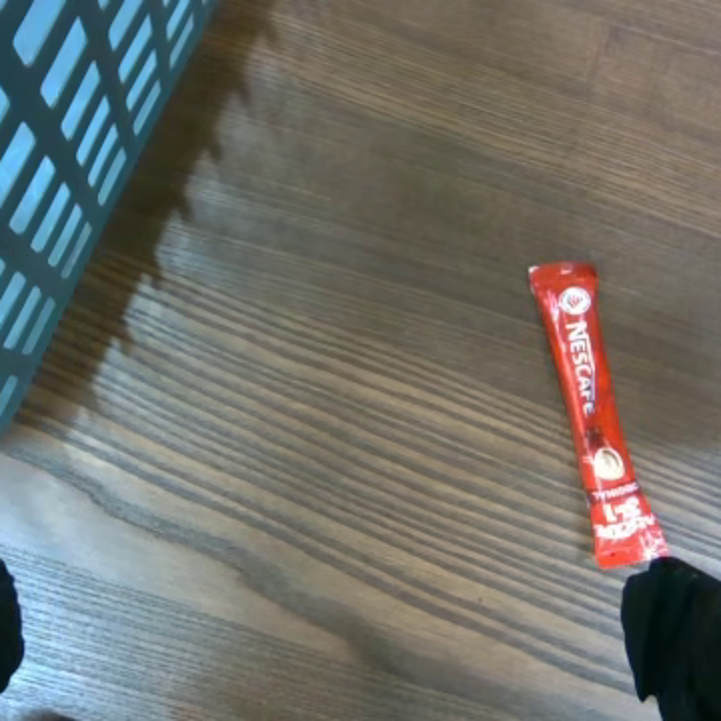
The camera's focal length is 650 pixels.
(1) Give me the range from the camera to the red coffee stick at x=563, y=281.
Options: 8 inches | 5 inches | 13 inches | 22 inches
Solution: 13 inches
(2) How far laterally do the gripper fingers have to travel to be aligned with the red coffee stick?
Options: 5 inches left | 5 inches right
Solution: 5 inches right
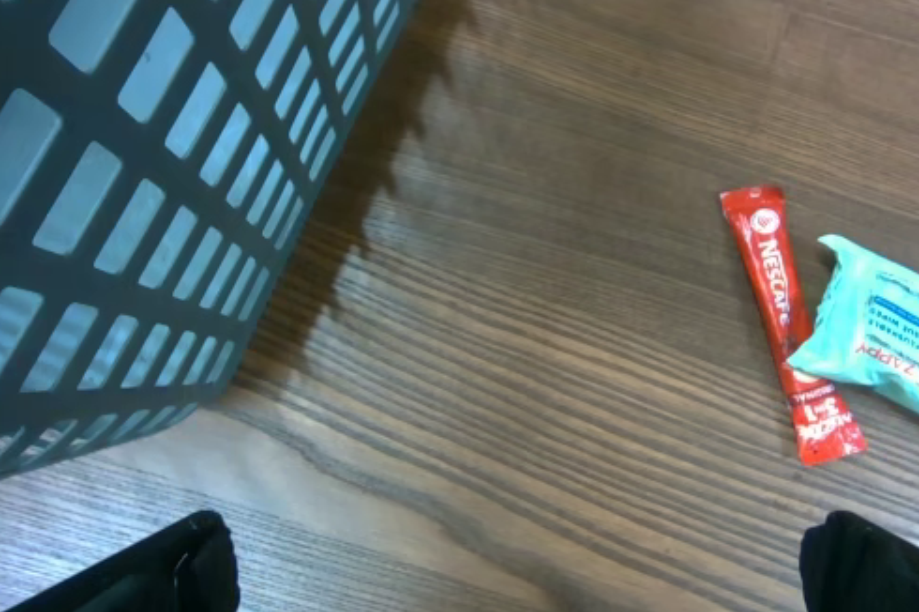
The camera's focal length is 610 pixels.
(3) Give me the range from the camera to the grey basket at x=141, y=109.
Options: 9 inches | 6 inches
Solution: 6 inches
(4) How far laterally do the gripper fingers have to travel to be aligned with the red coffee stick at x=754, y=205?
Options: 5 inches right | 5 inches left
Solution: 5 inches right
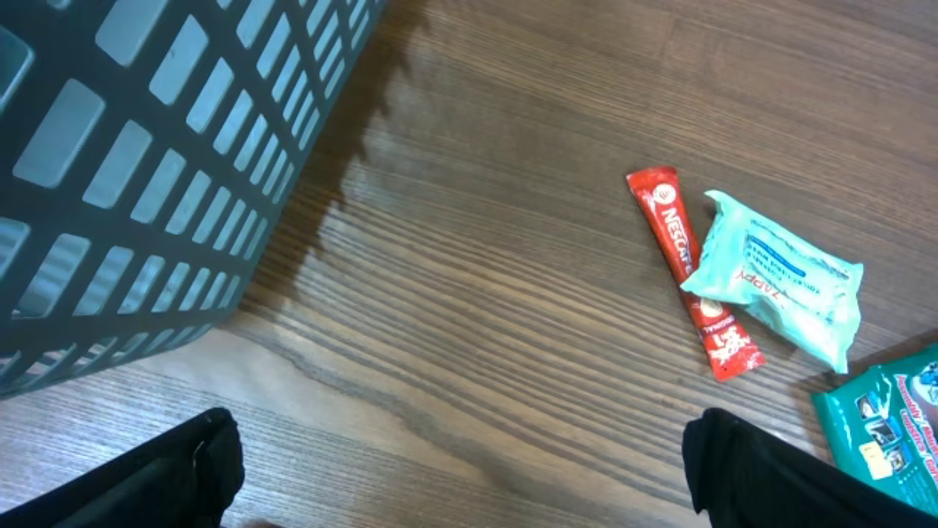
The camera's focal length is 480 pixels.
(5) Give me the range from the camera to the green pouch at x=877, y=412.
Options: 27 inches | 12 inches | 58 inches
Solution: 12 inches
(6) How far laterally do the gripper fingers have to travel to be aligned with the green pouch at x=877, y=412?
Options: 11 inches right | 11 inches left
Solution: 11 inches right
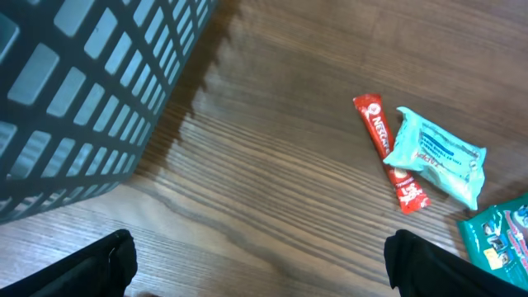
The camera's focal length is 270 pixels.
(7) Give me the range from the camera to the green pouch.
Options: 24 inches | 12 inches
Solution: 12 inches
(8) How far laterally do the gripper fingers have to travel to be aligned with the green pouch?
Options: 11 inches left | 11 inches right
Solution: 11 inches right
